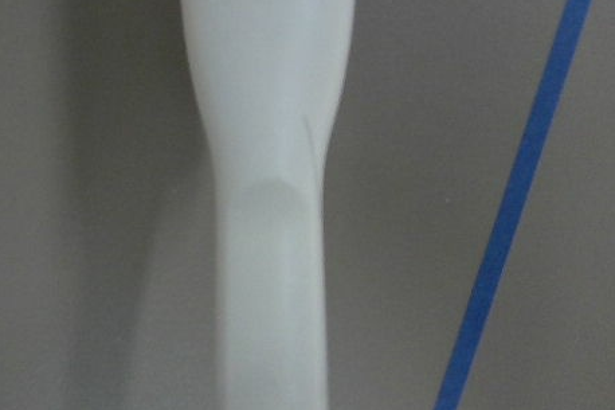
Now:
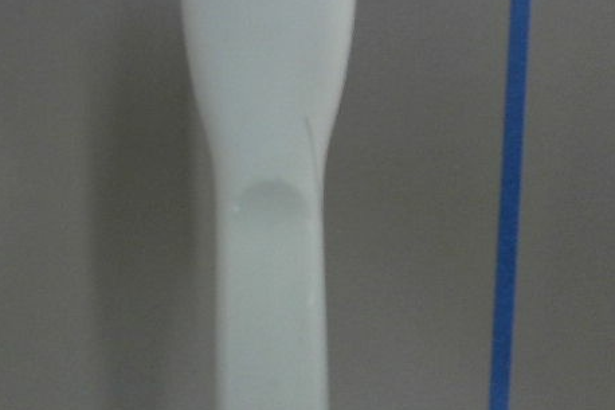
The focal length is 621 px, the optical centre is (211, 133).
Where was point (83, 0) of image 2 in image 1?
out of view
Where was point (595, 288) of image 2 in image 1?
[558, 366]
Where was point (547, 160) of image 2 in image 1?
[548, 216]
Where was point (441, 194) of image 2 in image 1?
[419, 229]
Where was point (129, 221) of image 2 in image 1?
[37, 185]
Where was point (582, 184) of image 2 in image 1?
[578, 251]
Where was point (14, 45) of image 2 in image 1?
out of view
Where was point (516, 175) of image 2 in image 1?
[509, 225]
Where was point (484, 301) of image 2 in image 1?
[433, 358]
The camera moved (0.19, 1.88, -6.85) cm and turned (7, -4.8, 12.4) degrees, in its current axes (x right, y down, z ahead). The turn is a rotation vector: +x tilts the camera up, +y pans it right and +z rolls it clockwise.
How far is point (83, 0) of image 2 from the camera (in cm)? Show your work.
In image 1: out of view, so can't triangulate
Depth ≈ 31.5 cm
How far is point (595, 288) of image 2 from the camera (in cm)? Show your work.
In image 1: (558, 366)
Lens distortion: small
Without the rotation = (558, 366) rotated by (-7, 4.8, -12.4) degrees = (706, 376)
Shift in x = 706 - 595 = 111 px
Pixels from centre = 706 - 211 = 495 px
Depth = (focal length * move right - pixels from centre * move ahead) / shift = (621 * 0.19 - 495 * (-6.85)) / 111 = (117.99 - (-3390.75)) / 111 = 3508.74 / 111 = 31.6 cm
